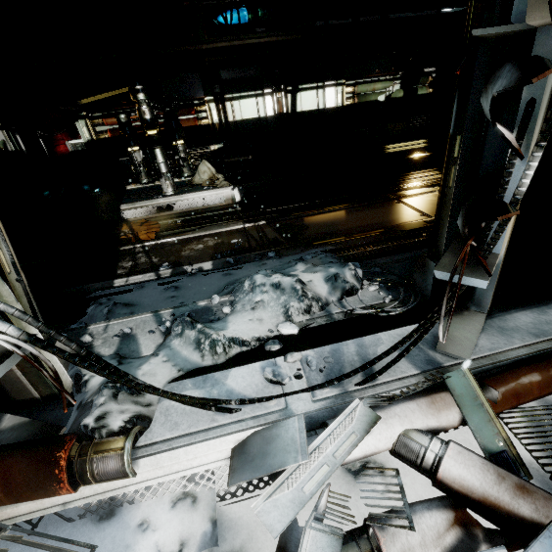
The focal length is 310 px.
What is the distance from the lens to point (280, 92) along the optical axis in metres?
9.05

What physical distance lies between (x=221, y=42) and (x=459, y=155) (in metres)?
7.16

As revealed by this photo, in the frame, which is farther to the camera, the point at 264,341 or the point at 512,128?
the point at 264,341

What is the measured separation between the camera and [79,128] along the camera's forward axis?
8934 millimetres

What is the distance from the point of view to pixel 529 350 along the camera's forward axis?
93.2 inches

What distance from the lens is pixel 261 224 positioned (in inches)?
273

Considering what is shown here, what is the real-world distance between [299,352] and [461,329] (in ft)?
4.52

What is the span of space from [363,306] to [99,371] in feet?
7.65

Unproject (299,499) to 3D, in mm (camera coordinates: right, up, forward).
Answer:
(133, -1220, 1647)

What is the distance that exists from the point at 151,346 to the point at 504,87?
319 centimetres

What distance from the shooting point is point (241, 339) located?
281 centimetres

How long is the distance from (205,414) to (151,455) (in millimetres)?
415

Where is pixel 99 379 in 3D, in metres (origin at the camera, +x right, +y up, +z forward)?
(-1.45, -0.86, 2.60)

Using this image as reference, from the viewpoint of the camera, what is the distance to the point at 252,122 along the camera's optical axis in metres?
9.48

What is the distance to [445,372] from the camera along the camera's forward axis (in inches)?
90.6

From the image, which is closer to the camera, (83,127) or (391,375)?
(391,375)

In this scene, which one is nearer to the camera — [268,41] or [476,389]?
[476,389]

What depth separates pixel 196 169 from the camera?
9920 mm

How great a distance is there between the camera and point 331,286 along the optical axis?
11.1 feet

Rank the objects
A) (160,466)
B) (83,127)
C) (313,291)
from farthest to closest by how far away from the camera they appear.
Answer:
(83,127) → (313,291) → (160,466)

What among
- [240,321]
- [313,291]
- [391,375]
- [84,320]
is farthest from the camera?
[84,320]

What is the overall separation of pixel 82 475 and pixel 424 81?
12.1m

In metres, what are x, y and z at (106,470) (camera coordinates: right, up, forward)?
(-1.04, -1.20, 1.91)
